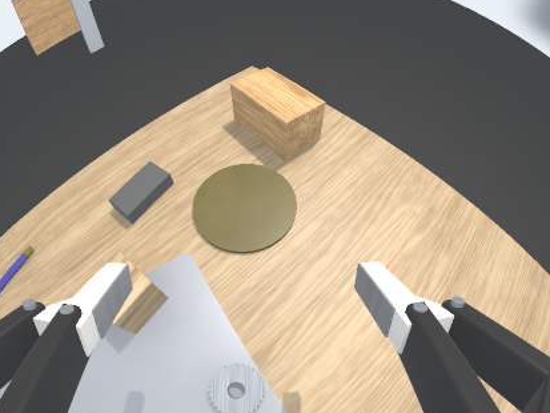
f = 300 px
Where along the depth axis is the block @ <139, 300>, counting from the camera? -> Somewhere near 17.6 cm.
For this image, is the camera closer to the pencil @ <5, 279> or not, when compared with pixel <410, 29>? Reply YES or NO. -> YES
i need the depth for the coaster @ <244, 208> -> Roughly 25.4 cm from the viewpoint.
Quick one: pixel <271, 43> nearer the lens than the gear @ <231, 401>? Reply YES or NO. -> NO
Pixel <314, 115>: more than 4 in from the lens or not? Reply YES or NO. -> YES
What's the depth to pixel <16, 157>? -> Roughly 115.6 cm.
